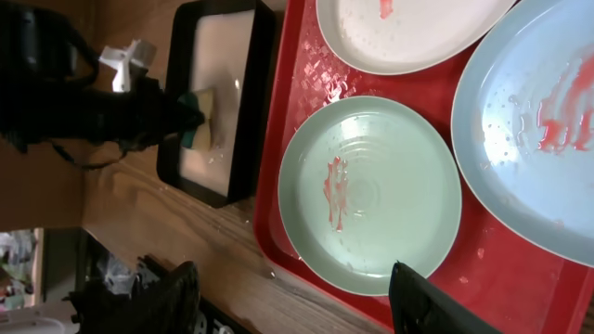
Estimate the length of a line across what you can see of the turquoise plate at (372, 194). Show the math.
Actual size ≈ 18.3 cm
Edges: (286, 230), (452, 158)
Size in the image = √((452 - 286)² + (230 - 158)²) = 181 px
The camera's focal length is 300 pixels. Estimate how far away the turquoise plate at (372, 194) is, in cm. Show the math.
Distance from the camera = focal length · actual size / size in the image = 300 · 18.3 / 181 = 30.3 cm
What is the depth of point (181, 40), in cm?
46.2
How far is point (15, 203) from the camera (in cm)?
70.8
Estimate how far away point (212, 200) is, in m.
0.44
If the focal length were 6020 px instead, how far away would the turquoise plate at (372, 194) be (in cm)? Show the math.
Distance from the camera = focal length · actual size / size in the image = 6020 · 18.3 / 181 = 608.7 cm
